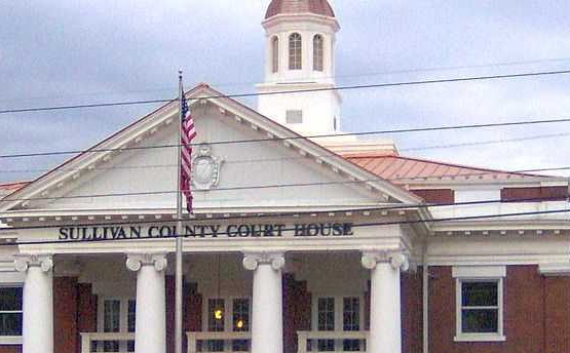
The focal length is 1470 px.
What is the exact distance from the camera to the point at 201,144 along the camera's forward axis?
42776 millimetres

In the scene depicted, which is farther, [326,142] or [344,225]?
[326,142]

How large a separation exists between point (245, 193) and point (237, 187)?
316 millimetres

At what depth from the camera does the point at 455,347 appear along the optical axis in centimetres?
4600

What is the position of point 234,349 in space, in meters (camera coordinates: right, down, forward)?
(-1.57, 5.40, 45.76)

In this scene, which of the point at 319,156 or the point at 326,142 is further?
the point at 326,142

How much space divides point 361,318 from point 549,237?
6.42 meters

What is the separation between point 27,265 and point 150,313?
423cm

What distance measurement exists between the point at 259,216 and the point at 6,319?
447 inches

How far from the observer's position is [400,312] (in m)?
42.6

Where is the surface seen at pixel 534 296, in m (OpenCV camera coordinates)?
(7.81, 3.74, 45.66)

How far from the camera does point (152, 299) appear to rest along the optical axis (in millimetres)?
42460

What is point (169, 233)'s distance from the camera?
1673 inches

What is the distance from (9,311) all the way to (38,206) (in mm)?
6498

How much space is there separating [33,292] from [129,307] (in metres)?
4.43

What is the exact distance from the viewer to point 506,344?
4577cm

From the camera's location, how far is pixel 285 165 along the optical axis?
42317mm

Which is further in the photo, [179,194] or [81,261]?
[81,261]

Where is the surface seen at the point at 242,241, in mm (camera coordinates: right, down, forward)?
(-1208, 1873, 42144)

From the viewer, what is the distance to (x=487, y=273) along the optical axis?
151 ft

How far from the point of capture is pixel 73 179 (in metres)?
43.1
